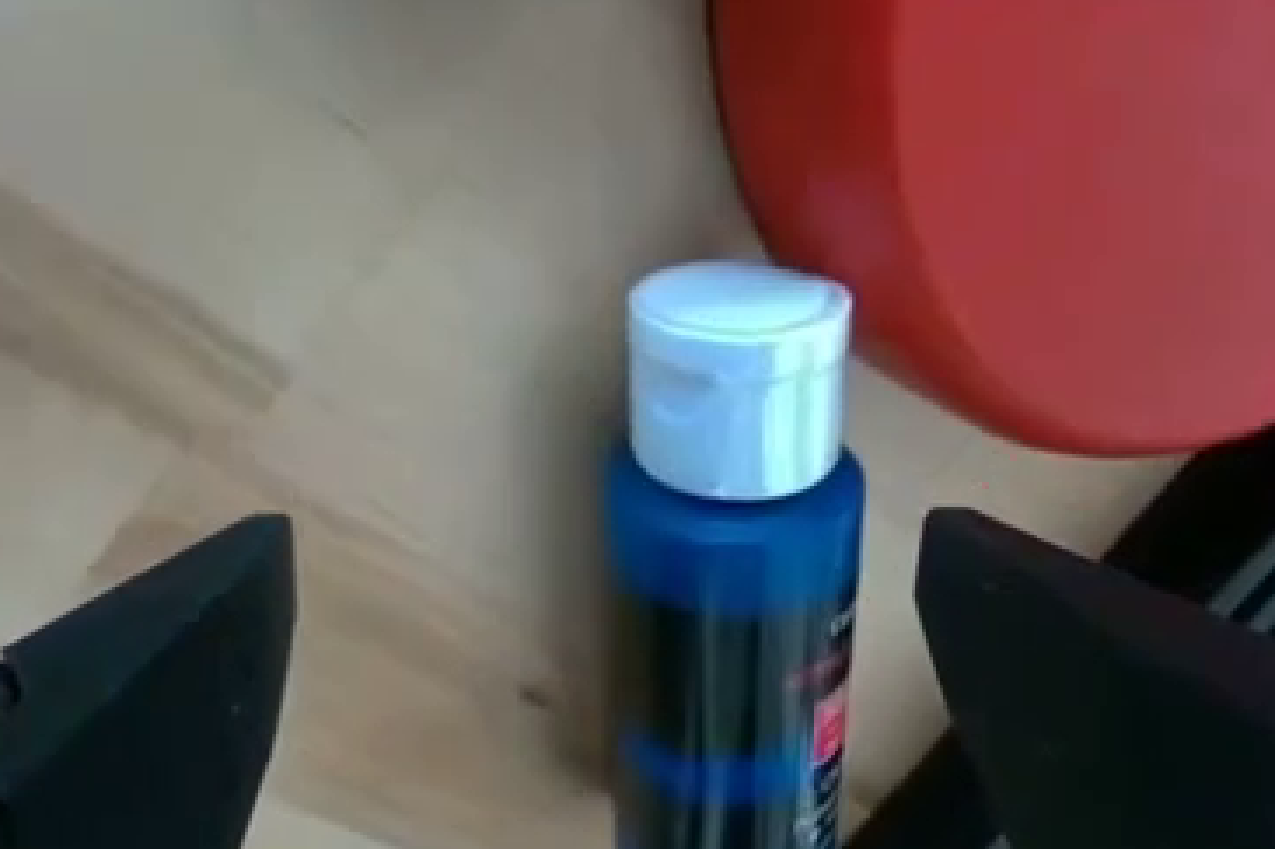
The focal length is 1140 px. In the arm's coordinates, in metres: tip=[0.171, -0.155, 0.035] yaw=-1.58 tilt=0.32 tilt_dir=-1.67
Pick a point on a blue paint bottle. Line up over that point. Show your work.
Blue paint bottle: pixel (728, 669)
Where the gripper would land: (496, 380)
Error right in the picture ~ 0.022 m
Error up in the picture ~ -0.032 m
Picture right, in the arm's axes = (cos(yaw), sin(yaw)) = (cos(-1.58), sin(-1.58)) = (-0.009, -1.000)
Picture up, in the arm's axes = (-sin(yaw), cos(yaw)) = (1.000, -0.009)
Move = error right * picture right + error up * picture up = 0.022 * (-0.009, -1.000) + (-0.032) * (1.000, -0.009) = (-0.032, -0.022) m
New position = tip + move = (0.171, -0.155) + (-0.032, -0.022) = (0.139, -0.177) m
Distance to move = sqrt((-0.032)**2 + (-0.022)**2) = 0.039 m
Lined up before moving (within 0.02 m)? 0.039 >= 0.02, so no
